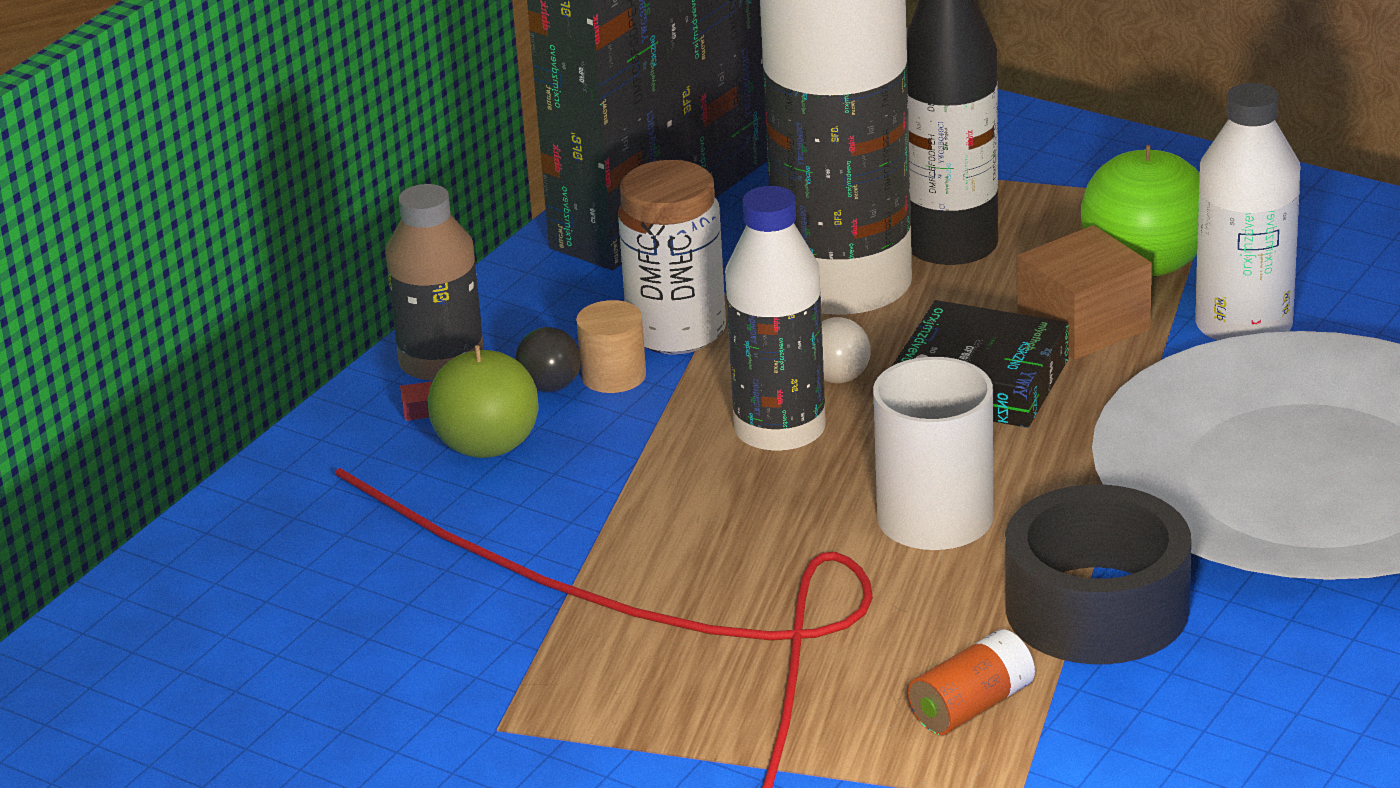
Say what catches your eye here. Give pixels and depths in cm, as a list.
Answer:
- box (999, 351): 206.7 cm
- block (1087, 288): 208.6 cm

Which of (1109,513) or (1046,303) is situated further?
(1046,303)

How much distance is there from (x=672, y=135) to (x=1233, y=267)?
0.380 m

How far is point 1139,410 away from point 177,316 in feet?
2.325

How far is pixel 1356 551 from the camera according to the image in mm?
1918

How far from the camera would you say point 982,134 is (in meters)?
2.165

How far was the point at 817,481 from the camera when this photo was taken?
201.4 centimetres

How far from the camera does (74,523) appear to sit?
2338 mm

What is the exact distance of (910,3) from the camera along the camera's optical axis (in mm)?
2526

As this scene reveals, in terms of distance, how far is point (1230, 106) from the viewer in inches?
80.71

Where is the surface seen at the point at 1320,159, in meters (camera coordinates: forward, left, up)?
(2.399, -0.429, 0.162)

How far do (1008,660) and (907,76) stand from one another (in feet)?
1.480

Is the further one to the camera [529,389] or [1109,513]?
[529,389]

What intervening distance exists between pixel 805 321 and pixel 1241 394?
10.56 inches

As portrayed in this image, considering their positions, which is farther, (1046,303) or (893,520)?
(1046,303)

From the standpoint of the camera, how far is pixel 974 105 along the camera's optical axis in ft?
7.053

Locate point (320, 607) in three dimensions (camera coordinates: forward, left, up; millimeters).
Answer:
(1938, 212, -119)

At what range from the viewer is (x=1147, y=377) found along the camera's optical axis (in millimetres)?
2052
